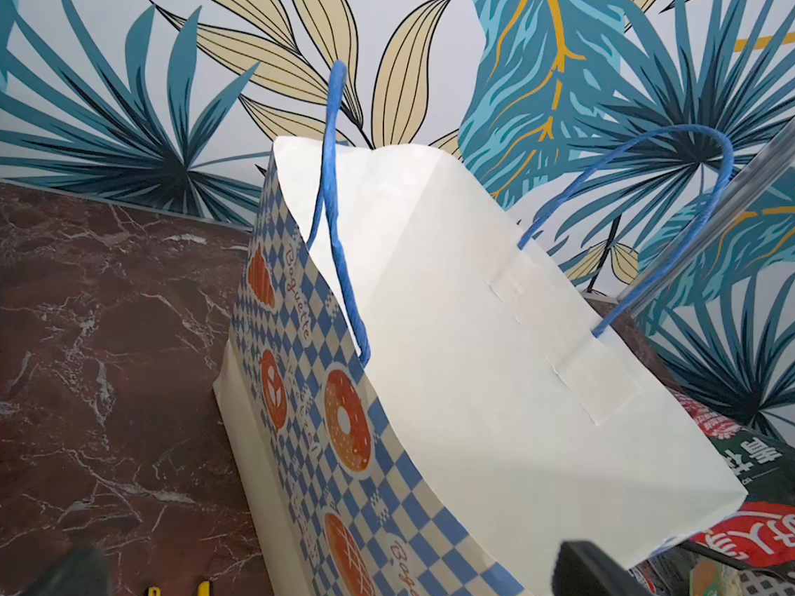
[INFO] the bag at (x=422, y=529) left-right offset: right: 37 mm
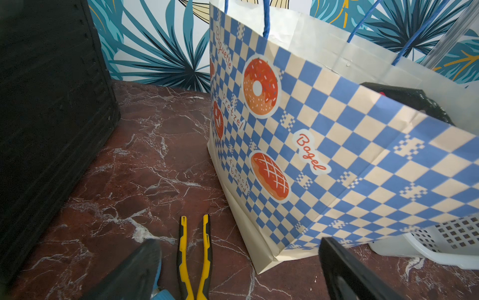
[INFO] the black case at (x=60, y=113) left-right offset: left: 250 mm
